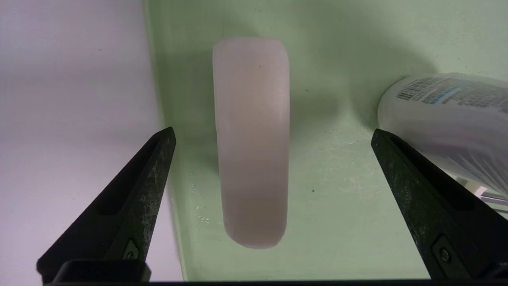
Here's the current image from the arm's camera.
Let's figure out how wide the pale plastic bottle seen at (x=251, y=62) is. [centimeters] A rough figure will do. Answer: 3 centimeters
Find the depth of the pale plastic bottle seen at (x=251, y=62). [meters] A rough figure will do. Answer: 0.09 meters
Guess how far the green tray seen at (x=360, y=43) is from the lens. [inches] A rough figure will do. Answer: 6 inches
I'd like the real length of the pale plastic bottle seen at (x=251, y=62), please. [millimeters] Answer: 85 millimeters
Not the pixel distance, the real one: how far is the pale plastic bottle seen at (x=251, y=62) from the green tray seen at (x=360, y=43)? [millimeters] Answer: 84 millimeters
